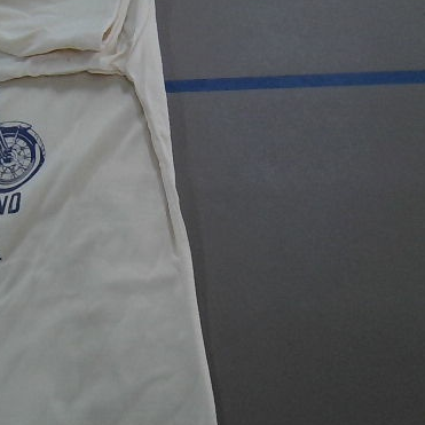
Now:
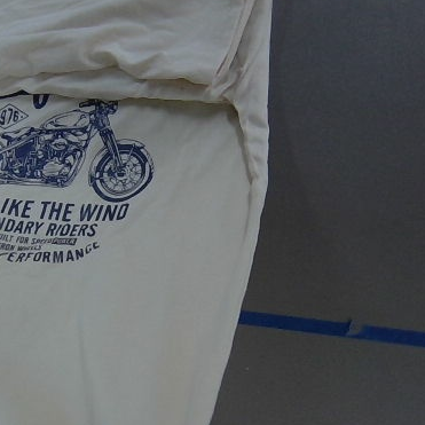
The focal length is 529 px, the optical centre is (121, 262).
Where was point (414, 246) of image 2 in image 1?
out of view
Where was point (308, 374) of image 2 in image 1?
out of view
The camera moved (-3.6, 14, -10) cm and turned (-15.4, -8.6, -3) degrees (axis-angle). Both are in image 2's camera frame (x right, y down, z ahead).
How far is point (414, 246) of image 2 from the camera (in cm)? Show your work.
In image 1: out of view, so can't triangulate
Depth ≈ 36.9 cm
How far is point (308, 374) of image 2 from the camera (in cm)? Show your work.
In image 1: out of view, so can't triangulate
Depth ≈ 37.9 cm
